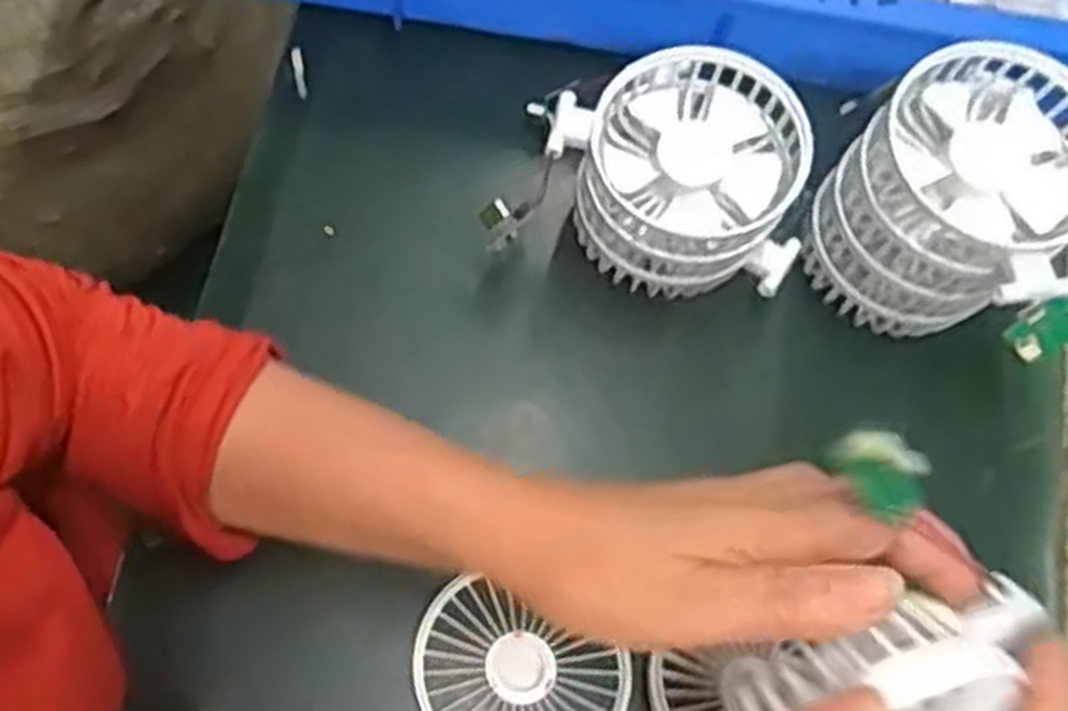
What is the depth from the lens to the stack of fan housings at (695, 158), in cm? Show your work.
Opposite edges: (544, 151), (814, 151)
Physical span across the line of sight ≈ 12.3 cm
Apparent span = 814 - 544 = 270 px
Focal length ≈ 1030 px
Distance = focal length · physical span / apparent span = 1030 · 12.3 / 270 = 46.9 cm
